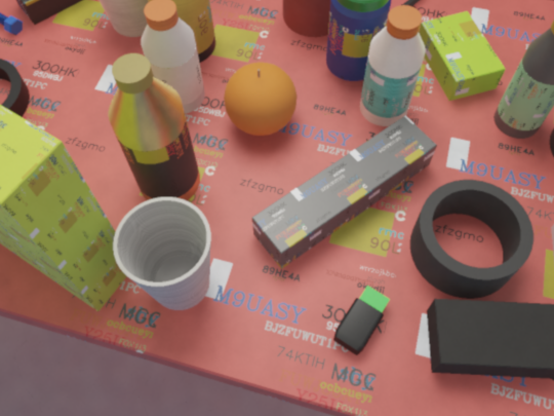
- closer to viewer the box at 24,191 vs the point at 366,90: The box at 24,191.
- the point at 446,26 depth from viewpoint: 64.5 cm.
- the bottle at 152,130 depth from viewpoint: 47.2 cm.
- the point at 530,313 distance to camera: 48.9 cm.
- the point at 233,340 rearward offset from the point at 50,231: 11.3 cm.
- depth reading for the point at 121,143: 49.4 cm.
